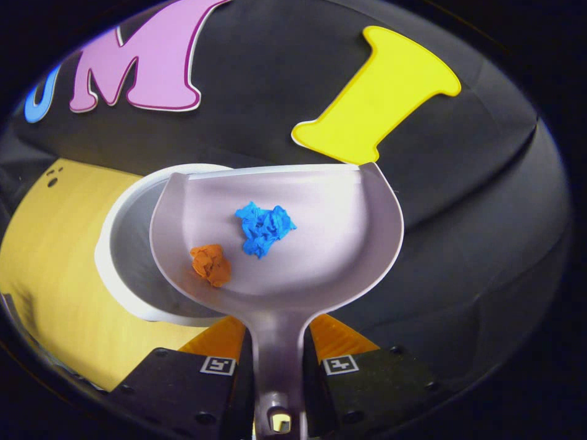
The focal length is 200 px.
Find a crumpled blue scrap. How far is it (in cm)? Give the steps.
Position in the image: (264, 229)
Opposite edges: (245, 237), (281, 207)
Size in pixels = √((281 − 245)² + (237 − 207)²) = 47 px
True size ≈ 4.1 cm
Distance from the camera = focal length × true size ÷ size in pixels = 200 × 4.1 ÷ 47 = 17.4 cm
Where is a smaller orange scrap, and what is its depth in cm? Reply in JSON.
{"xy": [210, 265], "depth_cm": 15.2}
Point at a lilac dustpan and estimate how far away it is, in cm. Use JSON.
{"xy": [312, 199], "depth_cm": 17.3}
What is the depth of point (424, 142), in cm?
25.9
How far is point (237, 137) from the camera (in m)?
0.336
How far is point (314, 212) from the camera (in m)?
0.168
